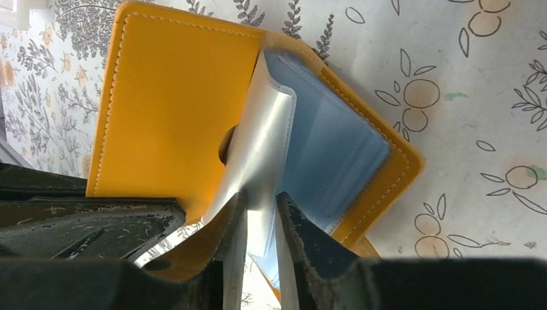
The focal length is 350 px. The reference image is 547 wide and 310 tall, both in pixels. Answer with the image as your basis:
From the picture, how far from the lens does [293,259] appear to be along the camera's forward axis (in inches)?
3.03

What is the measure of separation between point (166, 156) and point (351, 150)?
7.6 centimetres

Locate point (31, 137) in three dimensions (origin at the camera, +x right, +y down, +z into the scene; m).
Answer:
(-0.294, -0.022, 0.411)

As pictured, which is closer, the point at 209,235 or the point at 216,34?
the point at 209,235

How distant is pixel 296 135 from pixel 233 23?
0.157 ft

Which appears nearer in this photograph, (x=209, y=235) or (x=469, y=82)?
(x=209, y=235)

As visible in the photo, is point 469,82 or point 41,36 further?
point 41,36

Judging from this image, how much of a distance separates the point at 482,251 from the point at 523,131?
0.147 ft

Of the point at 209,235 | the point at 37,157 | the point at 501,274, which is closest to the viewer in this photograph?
the point at 501,274

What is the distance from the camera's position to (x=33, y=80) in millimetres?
372

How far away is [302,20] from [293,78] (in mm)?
42

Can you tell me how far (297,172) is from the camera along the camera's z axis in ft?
0.475

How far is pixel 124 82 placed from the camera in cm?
12.0

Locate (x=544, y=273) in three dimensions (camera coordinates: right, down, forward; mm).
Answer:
(25, 11, 33)

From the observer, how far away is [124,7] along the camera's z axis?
10.7 cm

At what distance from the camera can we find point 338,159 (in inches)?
5.31

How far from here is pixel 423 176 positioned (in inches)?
5.37

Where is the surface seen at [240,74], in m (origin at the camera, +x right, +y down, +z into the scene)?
(-0.013, -0.032, 0.137)

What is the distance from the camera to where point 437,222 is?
0.136m

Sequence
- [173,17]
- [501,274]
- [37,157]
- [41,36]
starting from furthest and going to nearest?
1. [37,157]
2. [41,36]
3. [173,17]
4. [501,274]

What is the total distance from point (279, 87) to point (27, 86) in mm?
389

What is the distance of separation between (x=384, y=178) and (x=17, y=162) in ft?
1.684

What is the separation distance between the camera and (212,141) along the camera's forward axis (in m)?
0.151
